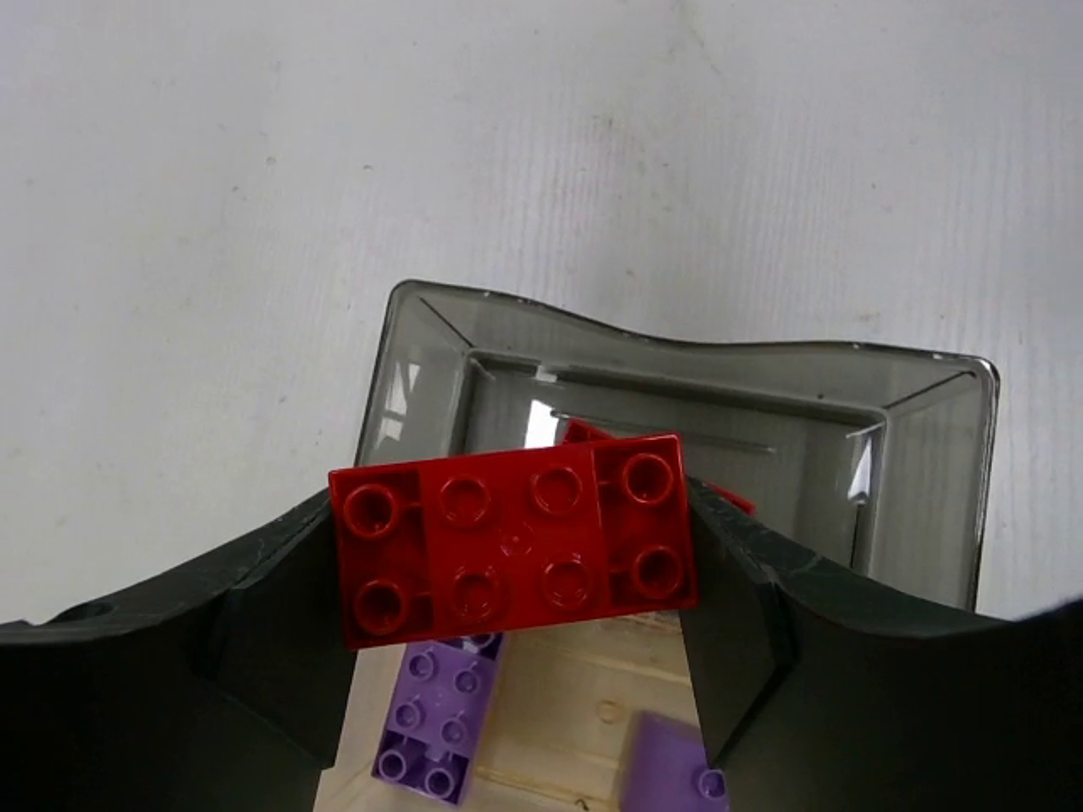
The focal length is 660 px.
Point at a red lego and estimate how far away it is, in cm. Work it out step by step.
Pixel: (513, 537)
Edge pixels: (338, 561), (688, 518)
Span in the image = √((688 − 338)² + (561 − 518)²) = 353 px
Real span ≈ 6.4 cm
Depth = focal length × real span ÷ span in the image = 660 × 6.4 ÷ 353 = 12.0 cm
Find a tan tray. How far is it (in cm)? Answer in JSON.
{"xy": [576, 704], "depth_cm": 22.5}
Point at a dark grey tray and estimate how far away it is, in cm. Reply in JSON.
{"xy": [923, 444], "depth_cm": 19.8}
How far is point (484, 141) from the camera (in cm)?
25.9
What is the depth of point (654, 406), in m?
0.235
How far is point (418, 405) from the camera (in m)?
0.246
